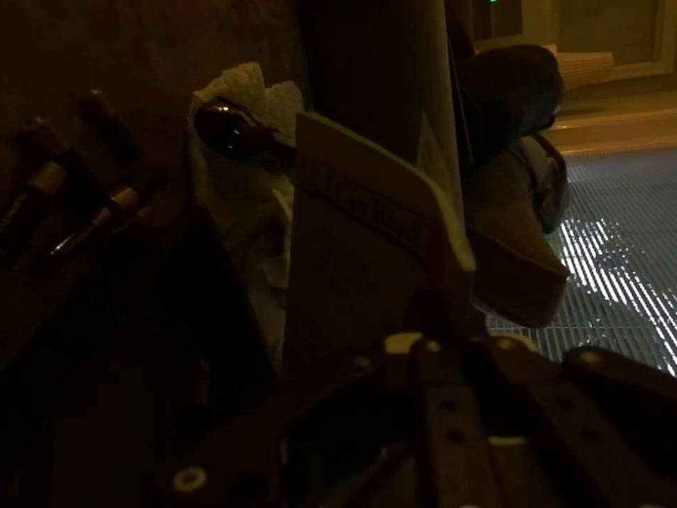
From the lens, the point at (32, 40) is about 246 mm away.
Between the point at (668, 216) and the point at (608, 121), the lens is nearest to the point at (668, 216).
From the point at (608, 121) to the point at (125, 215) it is 4376 mm.
